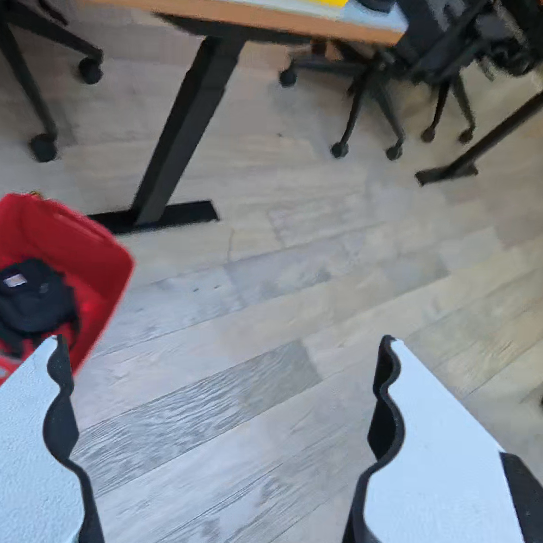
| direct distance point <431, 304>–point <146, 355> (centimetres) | 136.5 |
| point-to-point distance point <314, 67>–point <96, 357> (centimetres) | 166.0 |
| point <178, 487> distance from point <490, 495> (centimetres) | 113.7 |
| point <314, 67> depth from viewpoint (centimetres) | 219.8 |
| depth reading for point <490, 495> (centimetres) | 7.4 |
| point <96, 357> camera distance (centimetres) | 110.3 |
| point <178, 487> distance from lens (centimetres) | 104.0 |
